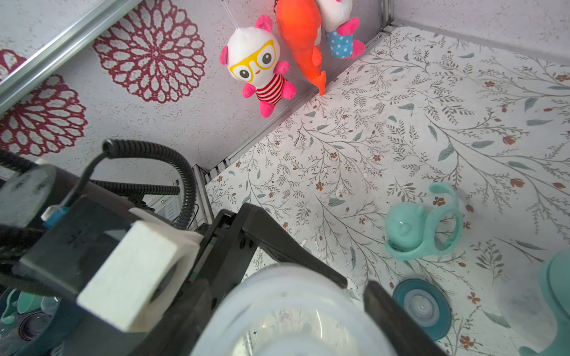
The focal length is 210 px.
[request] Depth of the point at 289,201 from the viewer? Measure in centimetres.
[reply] 46.9 cm.
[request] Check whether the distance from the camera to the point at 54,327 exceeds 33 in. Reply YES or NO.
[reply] NO.
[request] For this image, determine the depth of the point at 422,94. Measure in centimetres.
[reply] 45.8 cm.
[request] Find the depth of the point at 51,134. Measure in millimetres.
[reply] 464 mm.
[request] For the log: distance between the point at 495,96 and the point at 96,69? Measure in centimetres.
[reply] 78.2 cm.
